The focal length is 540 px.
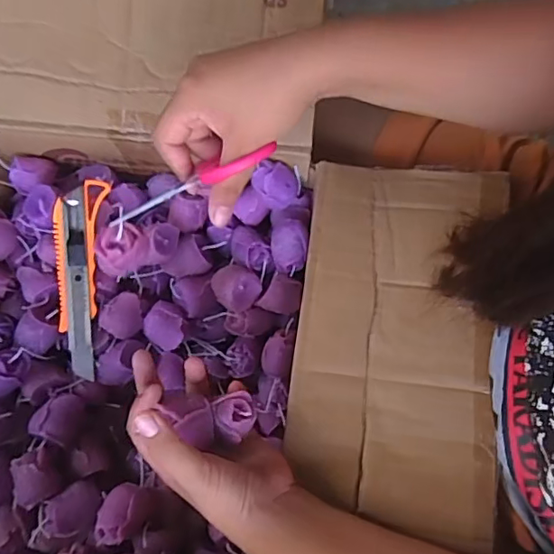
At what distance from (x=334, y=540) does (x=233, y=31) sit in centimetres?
39.5

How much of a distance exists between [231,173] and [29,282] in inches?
9.89

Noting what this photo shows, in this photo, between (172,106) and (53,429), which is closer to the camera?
(172,106)

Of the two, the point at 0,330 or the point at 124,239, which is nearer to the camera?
the point at 124,239

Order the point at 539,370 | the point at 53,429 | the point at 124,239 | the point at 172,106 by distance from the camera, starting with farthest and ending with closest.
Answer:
1. the point at 53,429
2. the point at 124,239
3. the point at 172,106
4. the point at 539,370

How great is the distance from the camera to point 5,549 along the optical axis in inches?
17.22

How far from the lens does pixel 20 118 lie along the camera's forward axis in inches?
18.92

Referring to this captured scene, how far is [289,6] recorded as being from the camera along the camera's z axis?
44.5 cm

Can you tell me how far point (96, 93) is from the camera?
1.543 ft

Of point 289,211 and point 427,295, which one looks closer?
point 427,295

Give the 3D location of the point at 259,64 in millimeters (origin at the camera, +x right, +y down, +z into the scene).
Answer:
(-10, -126, 323)

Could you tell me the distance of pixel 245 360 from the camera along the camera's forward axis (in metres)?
0.498

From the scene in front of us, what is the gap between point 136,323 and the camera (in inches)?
19.07

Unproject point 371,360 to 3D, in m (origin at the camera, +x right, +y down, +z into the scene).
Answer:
(0.073, 0.065, 0.414)

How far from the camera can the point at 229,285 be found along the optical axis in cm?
46.1

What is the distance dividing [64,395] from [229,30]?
0.340 metres

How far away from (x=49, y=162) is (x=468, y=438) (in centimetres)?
44.6

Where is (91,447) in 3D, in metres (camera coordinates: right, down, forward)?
(-0.161, 0.149, 0.475)

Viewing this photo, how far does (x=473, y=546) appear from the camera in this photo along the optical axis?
14.29 inches

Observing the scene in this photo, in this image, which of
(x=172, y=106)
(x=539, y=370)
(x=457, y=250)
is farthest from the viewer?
(x=457, y=250)

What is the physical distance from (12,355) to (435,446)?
35.0cm

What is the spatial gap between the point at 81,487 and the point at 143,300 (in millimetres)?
163

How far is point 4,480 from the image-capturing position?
1.457 feet
